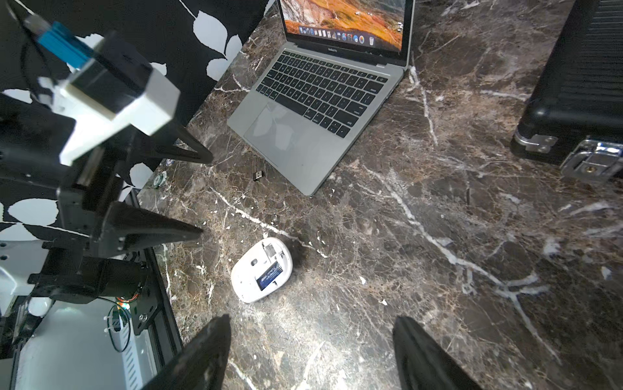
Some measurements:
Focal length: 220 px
What distance separates the silver laptop at x=329, y=79 from the camera?
Answer:
approximately 14.6 inches
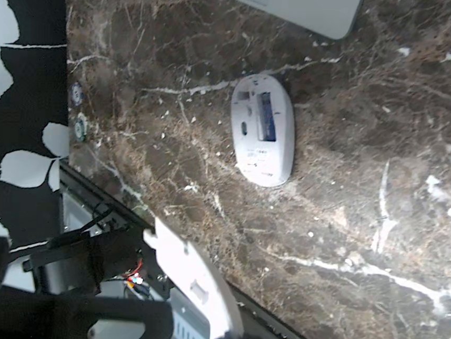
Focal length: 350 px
What distance separates the wireless mouse receiver at x=261, y=103 from the camera?
Answer:
approximately 12.4 inches
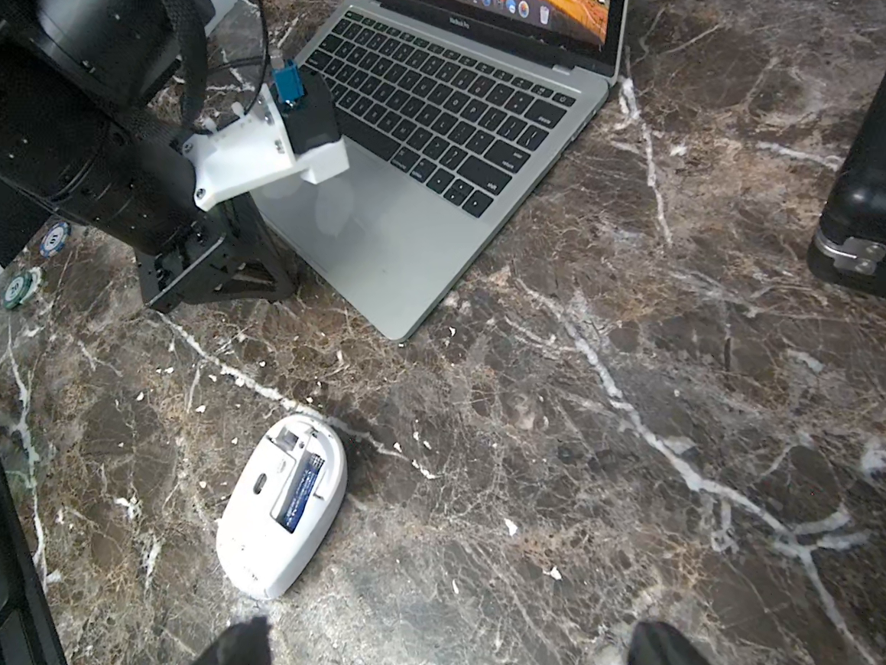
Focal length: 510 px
What distance separates the silver laptop at x=466, y=53 from the camera?
Answer:
approximately 15.7 inches
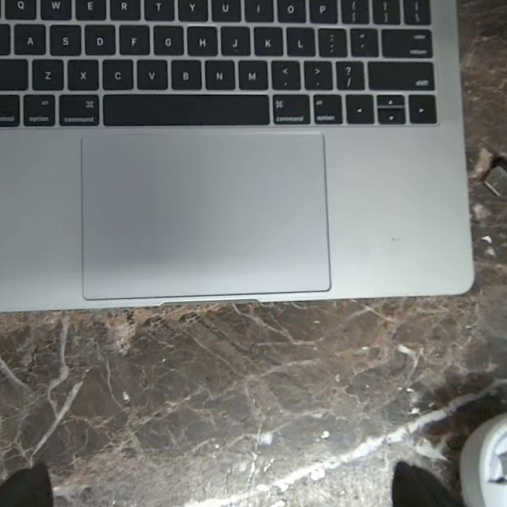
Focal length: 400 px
What distance separates the trackpad at x=203, y=210 from the camera?
Answer:
approximately 8.8 inches
